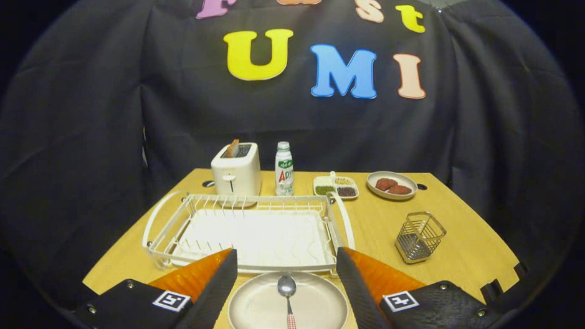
Q1. What is the Euclidean distance between the spoon at (288, 308) and the toaster at (235, 170)?
A1. 39.4 cm.

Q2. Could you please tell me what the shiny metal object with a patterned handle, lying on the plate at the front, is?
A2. It is a spoon.

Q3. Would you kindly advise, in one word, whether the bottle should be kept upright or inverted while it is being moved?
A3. Upright

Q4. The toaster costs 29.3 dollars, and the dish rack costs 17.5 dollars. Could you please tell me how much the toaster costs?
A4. The toaster costs 29.3 dollars.

Q5. depth from camera for the toaster at (235, 170)
A5. 52.0 cm.

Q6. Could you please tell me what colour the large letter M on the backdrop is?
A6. The large letter M is blue.

